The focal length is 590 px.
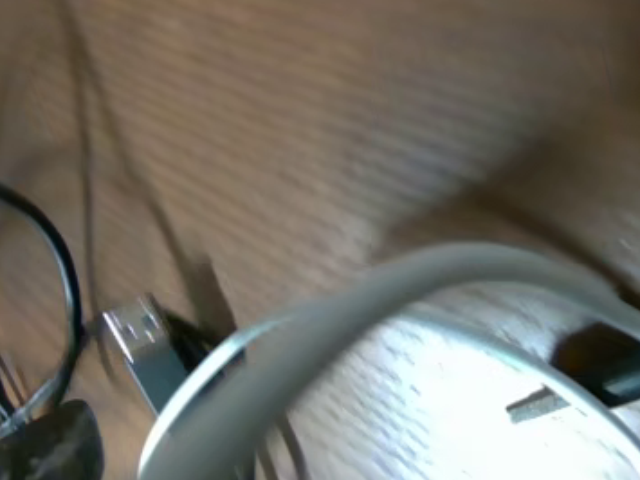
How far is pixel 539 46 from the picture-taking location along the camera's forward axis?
0.095 meters

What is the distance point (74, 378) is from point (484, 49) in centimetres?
18.2

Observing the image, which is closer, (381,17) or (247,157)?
(381,17)

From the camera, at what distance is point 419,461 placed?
0.128m

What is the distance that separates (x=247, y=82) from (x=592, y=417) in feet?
0.328

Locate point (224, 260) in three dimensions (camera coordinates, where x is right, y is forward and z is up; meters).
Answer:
(-0.024, 0.153, -0.005)

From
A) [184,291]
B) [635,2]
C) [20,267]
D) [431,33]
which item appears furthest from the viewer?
[20,267]

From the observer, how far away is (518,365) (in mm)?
107

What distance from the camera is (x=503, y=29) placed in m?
0.098

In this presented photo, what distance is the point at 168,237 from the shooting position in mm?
165

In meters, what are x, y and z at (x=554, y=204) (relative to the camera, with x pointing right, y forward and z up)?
(0.041, 0.099, 0.006)

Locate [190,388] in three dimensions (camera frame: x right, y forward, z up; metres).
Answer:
(-0.033, 0.153, -0.038)

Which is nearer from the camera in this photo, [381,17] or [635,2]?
[635,2]

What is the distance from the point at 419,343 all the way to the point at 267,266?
4.3 centimetres

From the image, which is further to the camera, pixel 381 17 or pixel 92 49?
pixel 92 49

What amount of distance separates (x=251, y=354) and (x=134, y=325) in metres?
0.032

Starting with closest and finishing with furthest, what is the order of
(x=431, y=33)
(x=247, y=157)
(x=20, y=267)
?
(x=431, y=33) → (x=247, y=157) → (x=20, y=267)

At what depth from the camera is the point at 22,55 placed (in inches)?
7.46

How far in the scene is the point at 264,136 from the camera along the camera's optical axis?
136mm

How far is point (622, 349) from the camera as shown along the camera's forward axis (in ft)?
0.315

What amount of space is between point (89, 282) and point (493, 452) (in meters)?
0.138

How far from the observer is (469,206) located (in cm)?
10.8

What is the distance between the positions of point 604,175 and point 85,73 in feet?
0.469
